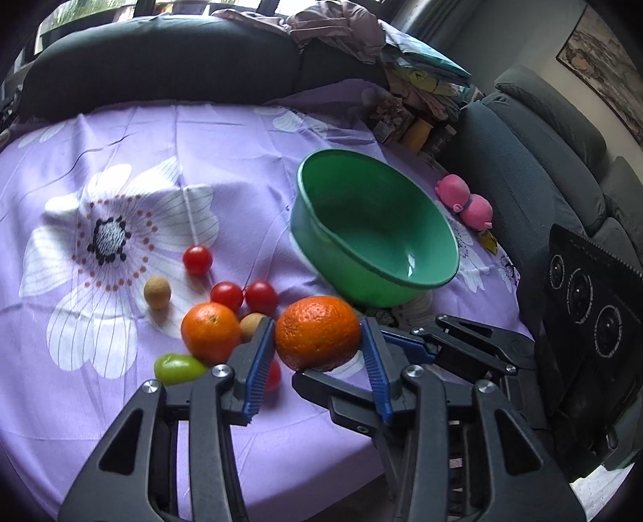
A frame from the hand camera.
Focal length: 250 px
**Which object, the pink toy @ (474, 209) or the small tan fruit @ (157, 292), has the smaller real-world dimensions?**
the small tan fruit

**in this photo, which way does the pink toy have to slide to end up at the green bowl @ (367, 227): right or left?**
left

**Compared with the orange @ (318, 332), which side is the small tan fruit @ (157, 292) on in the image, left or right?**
left

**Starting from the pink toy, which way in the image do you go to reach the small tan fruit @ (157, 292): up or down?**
down

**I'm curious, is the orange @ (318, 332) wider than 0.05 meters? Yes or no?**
no

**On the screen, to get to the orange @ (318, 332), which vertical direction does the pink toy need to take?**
down

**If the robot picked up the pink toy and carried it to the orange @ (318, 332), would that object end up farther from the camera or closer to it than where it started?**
closer

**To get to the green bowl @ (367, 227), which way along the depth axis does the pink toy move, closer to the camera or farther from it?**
closer

